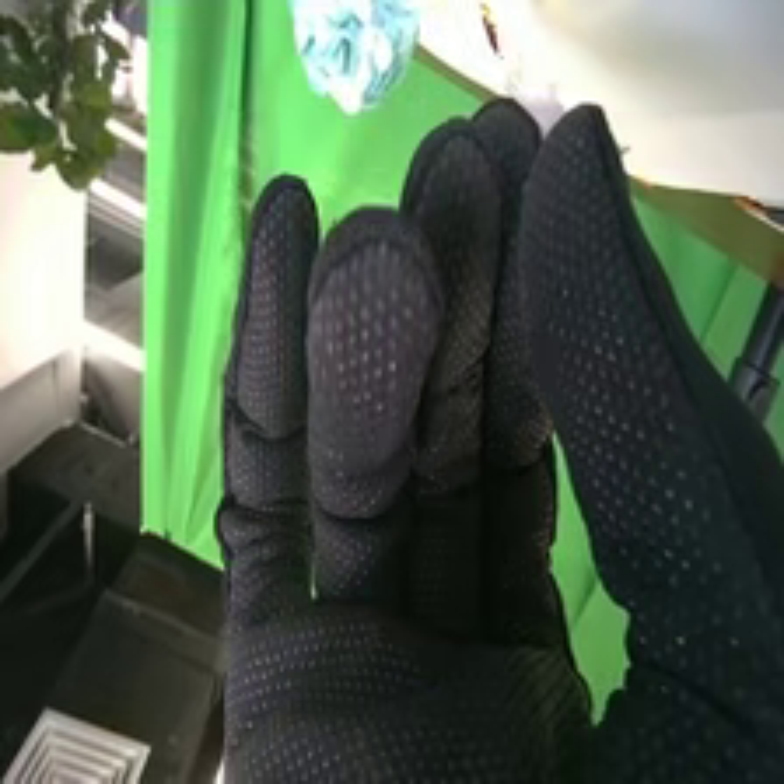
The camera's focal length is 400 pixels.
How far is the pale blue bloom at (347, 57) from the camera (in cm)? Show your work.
True size ≈ 3.7 cm
Edge pixels: (302, 57), (407, 57)
Size in pixels = 407 - 302 = 105 px
Distance = focal length · true size / size in pixels = 400 · 3.7 / 105 = 14.1 cm
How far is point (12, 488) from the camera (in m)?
2.55
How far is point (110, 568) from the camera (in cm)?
219.3
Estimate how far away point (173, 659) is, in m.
1.92
